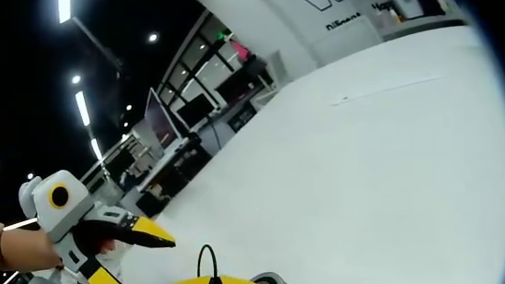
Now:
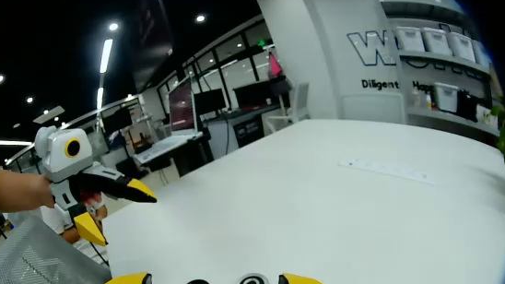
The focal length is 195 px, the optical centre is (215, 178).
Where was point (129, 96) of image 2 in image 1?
[123, 136]
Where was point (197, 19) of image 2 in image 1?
[150, 40]
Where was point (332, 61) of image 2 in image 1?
[290, 20]
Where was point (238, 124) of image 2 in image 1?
[231, 119]
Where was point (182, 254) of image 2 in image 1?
[190, 270]
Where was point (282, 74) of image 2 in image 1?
[251, 54]
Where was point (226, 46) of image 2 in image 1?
[190, 53]
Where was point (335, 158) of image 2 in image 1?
[328, 101]
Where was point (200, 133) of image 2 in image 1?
[185, 139]
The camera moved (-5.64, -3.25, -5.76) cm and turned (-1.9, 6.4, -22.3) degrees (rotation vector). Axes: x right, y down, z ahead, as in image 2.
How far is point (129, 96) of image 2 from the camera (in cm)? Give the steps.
Same point in image 1: (123, 136)
Lens distortion: too large to triangulate
Estimated depth ≈ 413.1 cm
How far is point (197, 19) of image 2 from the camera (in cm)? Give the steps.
Same point in image 1: (150, 40)
Lens distortion: too large to triangulate
Estimated depth ≈ 227.8 cm
